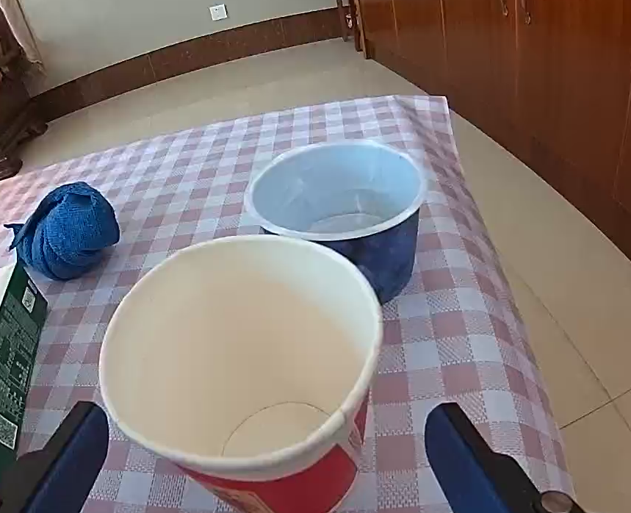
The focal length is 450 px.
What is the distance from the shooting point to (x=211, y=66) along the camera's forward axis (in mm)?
2398

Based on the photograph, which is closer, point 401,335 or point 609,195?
point 401,335

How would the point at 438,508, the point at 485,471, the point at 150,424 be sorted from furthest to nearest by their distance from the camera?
the point at 438,508 > the point at 150,424 > the point at 485,471

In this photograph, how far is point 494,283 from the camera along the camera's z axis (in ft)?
0.75

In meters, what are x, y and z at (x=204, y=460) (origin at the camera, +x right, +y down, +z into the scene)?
(-0.021, 0.039, 0.078)

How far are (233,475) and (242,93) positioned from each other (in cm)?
202.3

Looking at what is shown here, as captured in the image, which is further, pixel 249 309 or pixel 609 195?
pixel 609 195

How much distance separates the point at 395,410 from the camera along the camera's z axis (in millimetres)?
166

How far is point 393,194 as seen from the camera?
22.7 centimetres

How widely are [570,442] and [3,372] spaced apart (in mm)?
694

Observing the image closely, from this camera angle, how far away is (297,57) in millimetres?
2227

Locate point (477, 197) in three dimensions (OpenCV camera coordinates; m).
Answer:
(0.398, -0.146, 1.049)

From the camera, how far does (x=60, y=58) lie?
2.11m

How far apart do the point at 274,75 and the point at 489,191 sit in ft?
4.48

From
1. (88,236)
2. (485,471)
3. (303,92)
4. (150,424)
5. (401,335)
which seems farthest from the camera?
(303,92)

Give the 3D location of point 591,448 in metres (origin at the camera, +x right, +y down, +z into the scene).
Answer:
(0.425, 0.275, 0.541)

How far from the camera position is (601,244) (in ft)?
2.83

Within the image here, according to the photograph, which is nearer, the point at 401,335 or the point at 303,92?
the point at 401,335

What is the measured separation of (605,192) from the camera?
837mm

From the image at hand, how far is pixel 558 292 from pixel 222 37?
7.330ft

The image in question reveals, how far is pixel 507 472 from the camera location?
0.262ft

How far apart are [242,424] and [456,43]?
1.39m

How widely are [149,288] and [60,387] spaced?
0.409 ft
